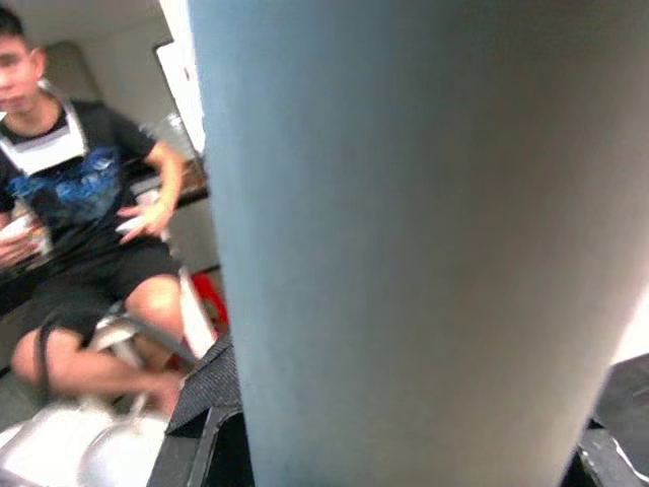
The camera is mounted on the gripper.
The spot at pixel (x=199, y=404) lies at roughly 3 inches from the camera.
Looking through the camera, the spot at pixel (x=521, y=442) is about 2 inches away.
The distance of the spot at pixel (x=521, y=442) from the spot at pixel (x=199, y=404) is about 2 inches.
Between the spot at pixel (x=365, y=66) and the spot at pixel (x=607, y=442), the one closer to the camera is the spot at pixel (x=365, y=66).
